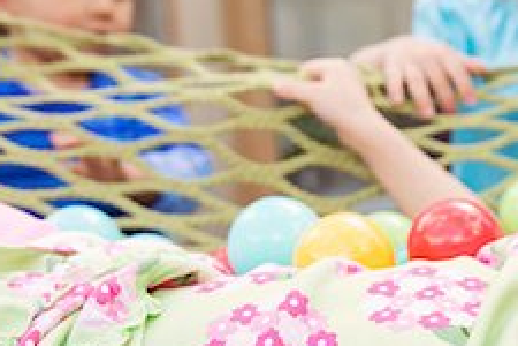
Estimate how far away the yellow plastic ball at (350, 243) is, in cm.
92.9
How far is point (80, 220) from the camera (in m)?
1.003
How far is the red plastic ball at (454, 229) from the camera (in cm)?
90.2
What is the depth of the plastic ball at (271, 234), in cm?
98.4
